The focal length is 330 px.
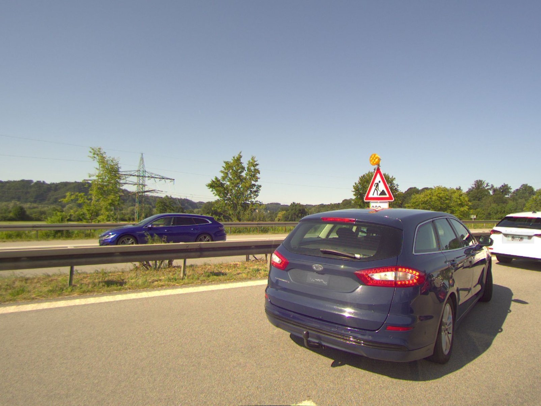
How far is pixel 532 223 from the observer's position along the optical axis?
26.4ft

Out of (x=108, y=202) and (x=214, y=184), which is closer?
(x=108, y=202)

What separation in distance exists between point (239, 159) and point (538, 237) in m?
23.7

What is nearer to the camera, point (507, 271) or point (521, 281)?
point (521, 281)

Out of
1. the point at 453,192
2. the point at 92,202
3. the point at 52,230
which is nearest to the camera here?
the point at 52,230

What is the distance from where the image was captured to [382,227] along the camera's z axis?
9.95 ft

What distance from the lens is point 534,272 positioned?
25.3 feet

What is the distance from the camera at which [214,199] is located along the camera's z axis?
28583mm

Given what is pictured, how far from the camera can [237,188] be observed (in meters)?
27.7

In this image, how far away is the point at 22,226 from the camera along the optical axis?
52.8 feet

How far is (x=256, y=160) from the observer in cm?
2941

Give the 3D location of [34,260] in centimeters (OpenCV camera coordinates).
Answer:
(-371, 88, 533)

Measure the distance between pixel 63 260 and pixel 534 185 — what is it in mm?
76144

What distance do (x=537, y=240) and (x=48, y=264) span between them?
409 inches

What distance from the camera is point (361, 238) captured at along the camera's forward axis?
12.9 feet

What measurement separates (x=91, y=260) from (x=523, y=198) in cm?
7668

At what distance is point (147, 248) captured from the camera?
20.4 feet

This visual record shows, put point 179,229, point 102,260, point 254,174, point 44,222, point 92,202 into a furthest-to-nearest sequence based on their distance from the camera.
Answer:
1. point 254,174
2. point 92,202
3. point 44,222
4. point 179,229
5. point 102,260

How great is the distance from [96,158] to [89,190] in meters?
2.00

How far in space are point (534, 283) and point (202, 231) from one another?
10563 mm

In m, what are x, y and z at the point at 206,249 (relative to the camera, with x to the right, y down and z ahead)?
(-1.28, 0.89, 6.68)

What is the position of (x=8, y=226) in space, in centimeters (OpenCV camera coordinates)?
(-1226, 106, 1587)

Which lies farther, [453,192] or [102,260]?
[453,192]
